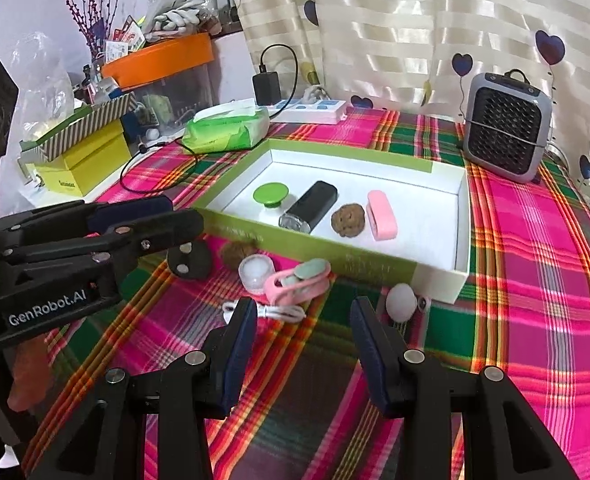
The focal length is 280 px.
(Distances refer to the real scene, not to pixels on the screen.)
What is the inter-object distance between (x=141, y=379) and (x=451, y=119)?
585 mm

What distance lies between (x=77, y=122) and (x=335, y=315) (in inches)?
19.87

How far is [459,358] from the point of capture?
147mm

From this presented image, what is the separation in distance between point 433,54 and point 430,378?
511 millimetres

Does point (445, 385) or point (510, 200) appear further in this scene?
point (510, 200)

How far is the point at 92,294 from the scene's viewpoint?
7.6 centimetres

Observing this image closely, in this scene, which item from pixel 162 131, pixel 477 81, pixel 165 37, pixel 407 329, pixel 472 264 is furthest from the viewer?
pixel 162 131

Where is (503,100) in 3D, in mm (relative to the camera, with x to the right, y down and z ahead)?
(253, -169, 232)

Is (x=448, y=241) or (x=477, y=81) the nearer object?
(x=448, y=241)

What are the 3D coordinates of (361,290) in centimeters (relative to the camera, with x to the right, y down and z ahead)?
(4.9, 3.8, 20.1)

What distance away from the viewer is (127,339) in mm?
187

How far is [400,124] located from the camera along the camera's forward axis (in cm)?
43.9

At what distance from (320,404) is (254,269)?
108 millimetres

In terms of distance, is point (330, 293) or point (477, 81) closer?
point (330, 293)

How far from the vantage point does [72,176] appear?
37.5 cm

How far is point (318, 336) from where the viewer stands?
17.9cm

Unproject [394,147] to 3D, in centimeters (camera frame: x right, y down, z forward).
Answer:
(14.4, -13.4, 36.6)

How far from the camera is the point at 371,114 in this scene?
0.49 metres

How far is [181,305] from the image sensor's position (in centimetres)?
21.0

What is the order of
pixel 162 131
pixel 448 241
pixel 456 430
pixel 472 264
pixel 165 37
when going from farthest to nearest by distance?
pixel 162 131
pixel 165 37
pixel 448 241
pixel 472 264
pixel 456 430

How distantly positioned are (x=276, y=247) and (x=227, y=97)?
0.58 metres

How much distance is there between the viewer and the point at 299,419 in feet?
0.46

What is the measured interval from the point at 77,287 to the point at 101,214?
0.08 meters
